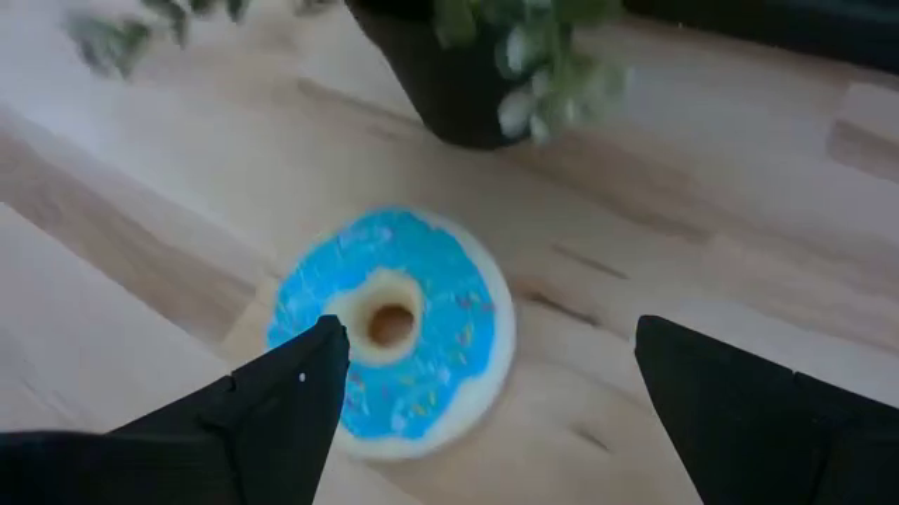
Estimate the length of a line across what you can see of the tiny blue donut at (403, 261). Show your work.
True span ~ 7.6 cm
Edge pixels: (334, 235), (467, 427)
Span in pixels = sqrt((467 - 334)**2 + (427 - 235)**2) = 234 px
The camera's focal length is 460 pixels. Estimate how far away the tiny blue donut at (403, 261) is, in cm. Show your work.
Distance = focal length * true span / span in pixels = 460 * 7.6 / 234 = 14.9 cm
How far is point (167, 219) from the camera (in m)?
0.21
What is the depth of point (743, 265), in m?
0.16
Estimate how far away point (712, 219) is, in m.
0.17
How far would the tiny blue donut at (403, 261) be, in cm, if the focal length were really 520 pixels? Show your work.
Distance = focal length * true span / span in pixels = 520 * 7.6 / 234 = 16.9 cm
